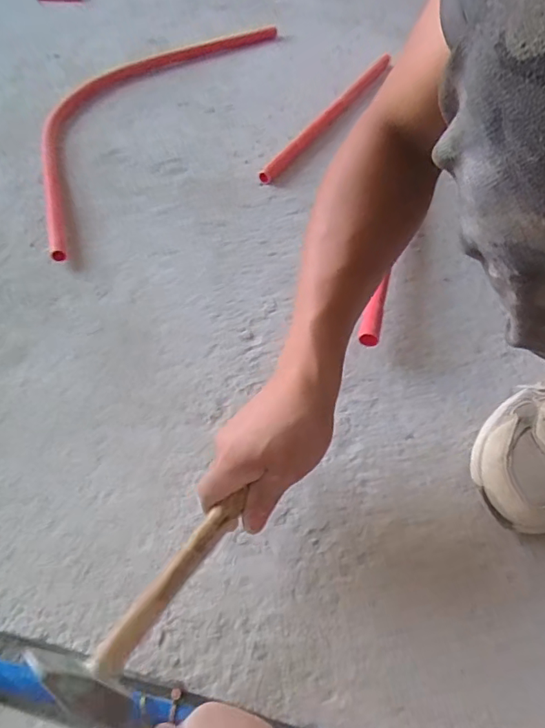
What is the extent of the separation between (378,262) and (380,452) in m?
0.197

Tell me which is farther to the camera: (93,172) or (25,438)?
(93,172)

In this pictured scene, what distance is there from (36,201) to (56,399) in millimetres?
370

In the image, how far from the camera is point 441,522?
1.489 ft

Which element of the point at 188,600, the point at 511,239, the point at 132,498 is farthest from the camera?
the point at 132,498

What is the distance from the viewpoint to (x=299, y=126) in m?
0.946

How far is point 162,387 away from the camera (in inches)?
21.39

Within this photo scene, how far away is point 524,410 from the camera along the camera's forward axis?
46.9 cm

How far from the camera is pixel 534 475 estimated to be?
0.436 meters

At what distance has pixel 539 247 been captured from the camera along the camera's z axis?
0.171 meters

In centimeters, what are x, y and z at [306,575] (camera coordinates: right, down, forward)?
(3.0, 18.8, 43.1)

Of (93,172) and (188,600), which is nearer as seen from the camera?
(188,600)

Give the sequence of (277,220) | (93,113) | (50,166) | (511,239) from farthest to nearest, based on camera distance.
(93,113), (50,166), (277,220), (511,239)

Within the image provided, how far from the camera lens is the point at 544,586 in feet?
1.402

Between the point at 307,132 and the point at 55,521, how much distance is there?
699mm

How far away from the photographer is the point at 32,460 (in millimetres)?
491

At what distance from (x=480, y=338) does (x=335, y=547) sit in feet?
1.011

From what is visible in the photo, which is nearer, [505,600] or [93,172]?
[505,600]

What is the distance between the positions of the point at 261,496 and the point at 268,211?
0.481m

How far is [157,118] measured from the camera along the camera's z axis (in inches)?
35.02

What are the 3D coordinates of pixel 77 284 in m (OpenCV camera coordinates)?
(-0.257, -0.105, 0.640)

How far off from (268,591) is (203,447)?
0.497 feet

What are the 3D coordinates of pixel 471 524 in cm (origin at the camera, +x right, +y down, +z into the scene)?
(18.5, 14.9, 45.1)
